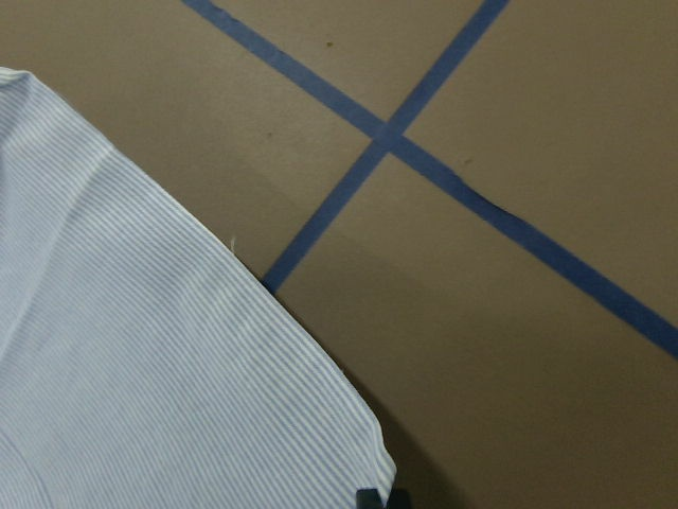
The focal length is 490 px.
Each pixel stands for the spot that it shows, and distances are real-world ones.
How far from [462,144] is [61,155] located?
0.703 feet

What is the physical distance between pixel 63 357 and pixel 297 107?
0.585ft

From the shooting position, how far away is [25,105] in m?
0.28

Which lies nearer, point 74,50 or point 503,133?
point 503,133

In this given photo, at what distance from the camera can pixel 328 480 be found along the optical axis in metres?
0.20

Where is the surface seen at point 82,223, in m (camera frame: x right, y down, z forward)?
(-0.137, -0.016, 0.259)

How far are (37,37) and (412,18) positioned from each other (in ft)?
0.79

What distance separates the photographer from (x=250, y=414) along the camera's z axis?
8.69 inches

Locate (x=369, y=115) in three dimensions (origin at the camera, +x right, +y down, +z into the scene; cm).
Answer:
(1.4, -6.6, 23.6)

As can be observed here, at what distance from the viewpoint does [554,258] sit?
20.2 centimetres

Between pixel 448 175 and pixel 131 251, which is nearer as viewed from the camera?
pixel 448 175

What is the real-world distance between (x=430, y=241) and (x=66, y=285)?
19.2 centimetres

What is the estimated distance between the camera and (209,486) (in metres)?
0.22

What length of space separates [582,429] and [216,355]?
0.519 feet

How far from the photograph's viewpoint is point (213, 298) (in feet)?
0.77

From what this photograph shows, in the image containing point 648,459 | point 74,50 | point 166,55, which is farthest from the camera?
point 74,50

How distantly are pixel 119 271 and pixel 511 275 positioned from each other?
0.19 metres

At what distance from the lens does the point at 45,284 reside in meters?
0.26

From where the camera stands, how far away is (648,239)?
0.634 ft

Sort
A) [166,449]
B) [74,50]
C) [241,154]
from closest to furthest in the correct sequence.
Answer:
[166,449] → [241,154] → [74,50]

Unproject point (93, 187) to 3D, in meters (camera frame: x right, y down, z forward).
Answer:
(-0.132, -0.035, 0.262)

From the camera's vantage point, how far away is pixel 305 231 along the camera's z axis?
9.26 inches
